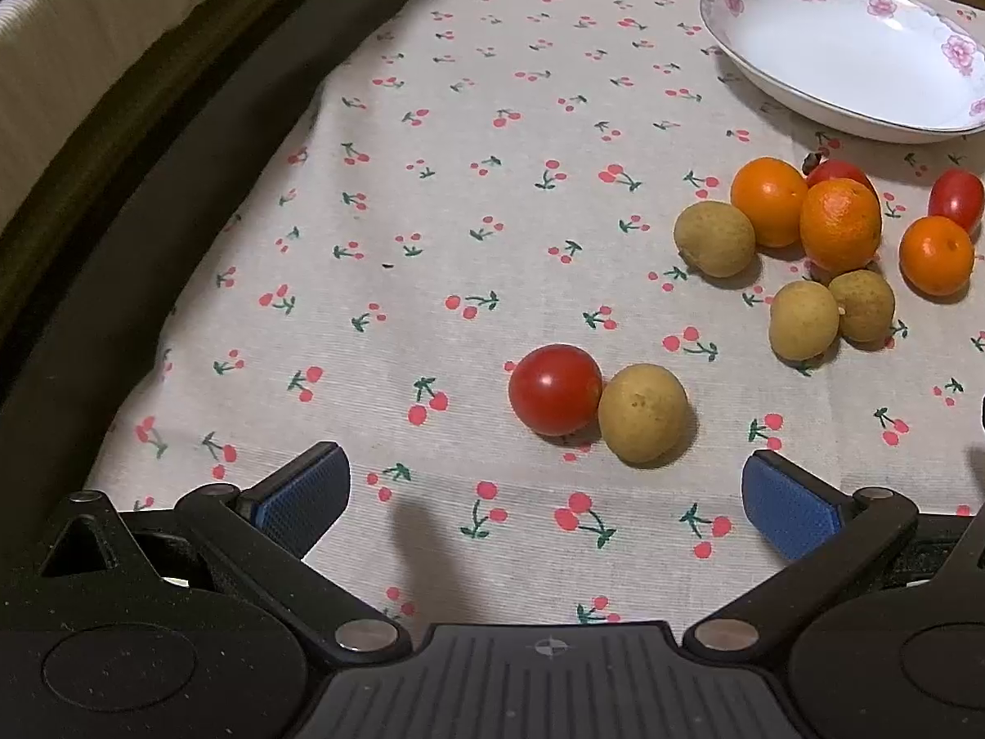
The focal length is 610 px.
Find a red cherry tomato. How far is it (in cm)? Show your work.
Pixel: (553, 390)
Endpoints: (508, 390), (602, 390)
Apparent size = 602 - 508 = 94 px
Actual size: about 2.9 cm
Depth = focal length * actual size / apparent size = 610 * 2.9 / 94 = 18.8 cm
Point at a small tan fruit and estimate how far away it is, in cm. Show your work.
Pixel: (713, 235)
Endpoints: (674, 239), (754, 239)
Apparent size = 754 - 674 = 80 px
Actual size: about 3.0 cm
Depth = focal length * actual size / apparent size = 610 * 3.0 / 80 = 22.9 cm
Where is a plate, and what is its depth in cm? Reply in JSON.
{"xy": [867, 61], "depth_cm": 31.7}
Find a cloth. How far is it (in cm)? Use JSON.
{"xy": [476, 194], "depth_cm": 26.4}
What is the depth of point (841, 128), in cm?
25.9
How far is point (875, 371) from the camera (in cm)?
20.4
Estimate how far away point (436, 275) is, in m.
0.238
